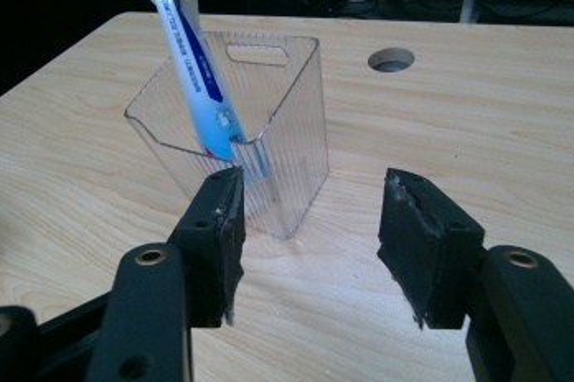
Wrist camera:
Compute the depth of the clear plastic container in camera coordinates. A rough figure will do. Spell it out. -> Two hundred sixty-nine millimetres
